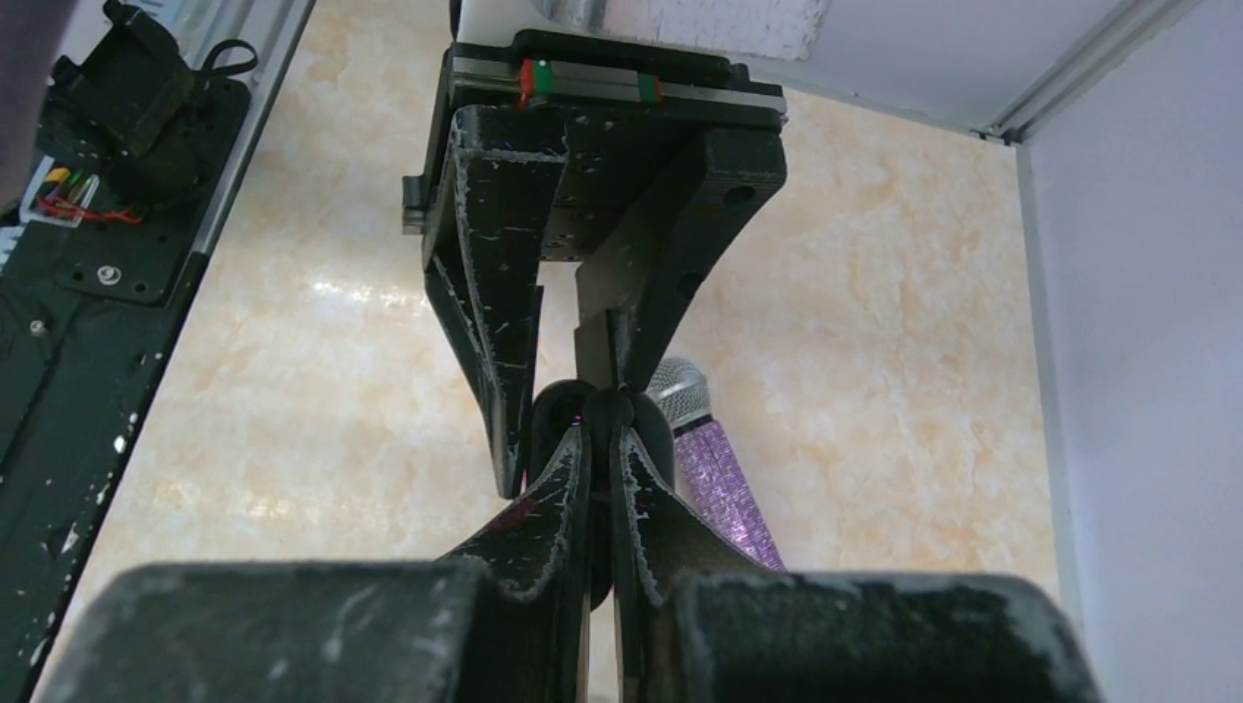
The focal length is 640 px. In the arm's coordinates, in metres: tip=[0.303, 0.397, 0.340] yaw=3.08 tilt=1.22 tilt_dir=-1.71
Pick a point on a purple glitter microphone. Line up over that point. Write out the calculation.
Purple glitter microphone: pixel (723, 498)
Where the gripper would land: (509, 534)
Gap right in the picture ≈ 0.144 m
Gap up in the picture ≈ 0.024 m
Picture right, in the arm's axes = (cos(yaw), sin(yaw)) = (cos(3.08), sin(3.08)) = (-0.998, 0.062)
Picture up, in the arm's axes = (-sin(yaw), cos(yaw)) = (-0.062, -0.998)
Move = gap right * picture right + gap up * picture up = 0.144 * (-0.998, 0.062) + 0.024 * (-0.062, -0.998) = (-0.145, -0.015) m
Goal = tip + move = (0.303, 0.397) + (-0.145, -0.015) = (0.158, 0.382) m
Distance to move = sqrt((-0.145)^2 + (-0.015)^2) = 0.146 m
Lined up already (within 0.02 m)? 0.146 >= 0.02, so no
